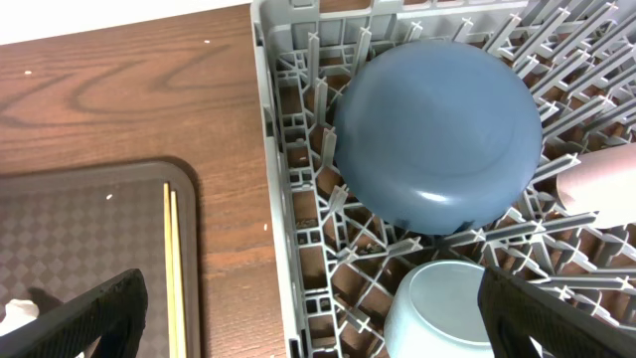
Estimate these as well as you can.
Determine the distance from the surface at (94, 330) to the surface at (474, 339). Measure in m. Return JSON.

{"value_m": 0.223}

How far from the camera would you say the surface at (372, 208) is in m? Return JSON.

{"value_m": 0.304}

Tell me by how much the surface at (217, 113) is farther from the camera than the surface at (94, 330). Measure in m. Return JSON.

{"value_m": 0.323}

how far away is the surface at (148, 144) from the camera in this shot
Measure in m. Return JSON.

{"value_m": 0.380}

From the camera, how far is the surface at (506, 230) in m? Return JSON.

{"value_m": 0.336}

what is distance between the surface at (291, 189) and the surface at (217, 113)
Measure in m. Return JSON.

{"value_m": 0.138}

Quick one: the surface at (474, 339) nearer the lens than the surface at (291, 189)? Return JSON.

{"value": true}

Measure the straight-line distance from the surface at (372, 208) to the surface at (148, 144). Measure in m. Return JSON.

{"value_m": 0.271}

